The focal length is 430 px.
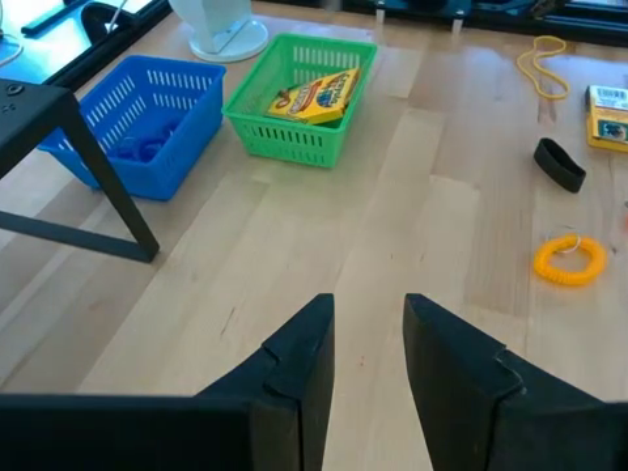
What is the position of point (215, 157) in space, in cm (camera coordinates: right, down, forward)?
(-9.9, -7.8, 42.8)

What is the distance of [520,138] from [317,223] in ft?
0.77

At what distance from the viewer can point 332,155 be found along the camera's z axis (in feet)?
1.28

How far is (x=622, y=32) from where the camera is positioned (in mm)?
527

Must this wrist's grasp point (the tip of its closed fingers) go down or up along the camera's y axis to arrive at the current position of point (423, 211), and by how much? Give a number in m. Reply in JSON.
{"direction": "up", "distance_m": 0.041}

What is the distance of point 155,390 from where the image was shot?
0.929 feet

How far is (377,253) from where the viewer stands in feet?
1.13

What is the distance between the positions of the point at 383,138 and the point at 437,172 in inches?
2.75

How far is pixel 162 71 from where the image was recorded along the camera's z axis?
445mm

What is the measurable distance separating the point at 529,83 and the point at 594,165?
0.15m

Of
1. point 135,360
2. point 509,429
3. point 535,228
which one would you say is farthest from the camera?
point 535,228

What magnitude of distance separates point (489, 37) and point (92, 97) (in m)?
0.49

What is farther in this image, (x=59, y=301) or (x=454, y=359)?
(x=59, y=301)

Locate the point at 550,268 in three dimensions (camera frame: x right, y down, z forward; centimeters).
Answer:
(18.1, 2.6, 31.8)

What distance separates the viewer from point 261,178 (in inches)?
15.97

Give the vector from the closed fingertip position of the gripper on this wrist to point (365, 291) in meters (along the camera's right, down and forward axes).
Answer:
(0.026, 0.022, 0.214)

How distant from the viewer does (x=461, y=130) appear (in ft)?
1.44

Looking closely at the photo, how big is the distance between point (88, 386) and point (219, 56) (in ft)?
1.35

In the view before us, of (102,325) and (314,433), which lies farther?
(102,325)

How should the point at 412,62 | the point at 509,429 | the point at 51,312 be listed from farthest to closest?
the point at 412,62, the point at 51,312, the point at 509,429

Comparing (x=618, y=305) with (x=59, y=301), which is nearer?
(x=618, y=305)

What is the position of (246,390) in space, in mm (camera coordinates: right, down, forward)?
(-9, 22, 60)

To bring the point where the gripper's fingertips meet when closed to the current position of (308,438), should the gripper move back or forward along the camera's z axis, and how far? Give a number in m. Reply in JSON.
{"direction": "back", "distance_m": 0.046}

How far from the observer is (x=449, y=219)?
36.3 cm

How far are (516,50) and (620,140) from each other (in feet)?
0.67

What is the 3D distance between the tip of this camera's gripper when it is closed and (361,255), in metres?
0.24

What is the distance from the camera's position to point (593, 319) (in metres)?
0.30
